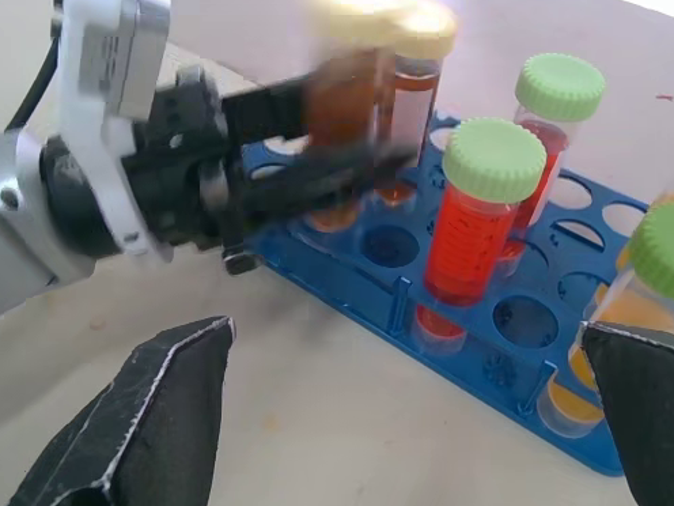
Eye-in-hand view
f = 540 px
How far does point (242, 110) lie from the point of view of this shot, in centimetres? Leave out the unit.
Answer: 23.3
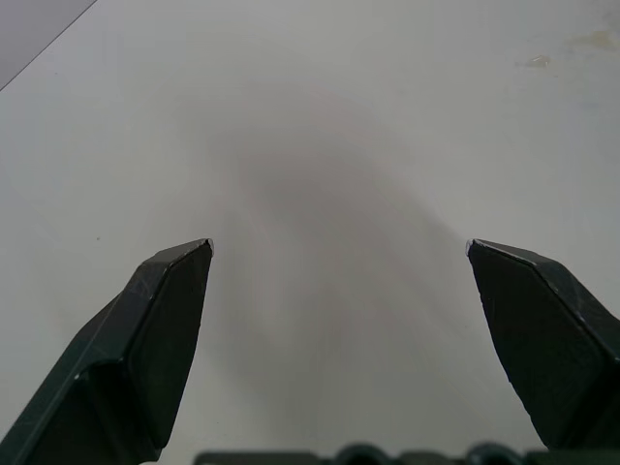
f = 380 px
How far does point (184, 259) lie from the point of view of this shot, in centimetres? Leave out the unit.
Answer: 8.1
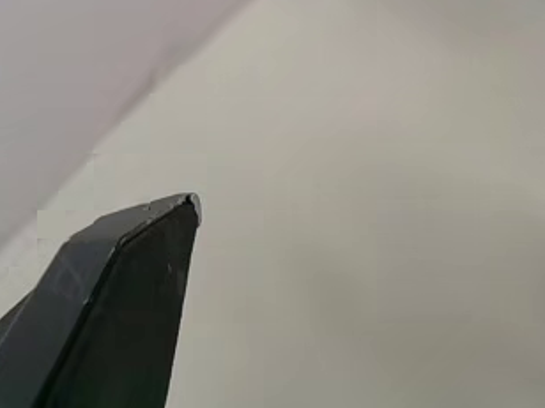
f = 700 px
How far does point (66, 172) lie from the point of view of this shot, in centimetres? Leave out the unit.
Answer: 28.9
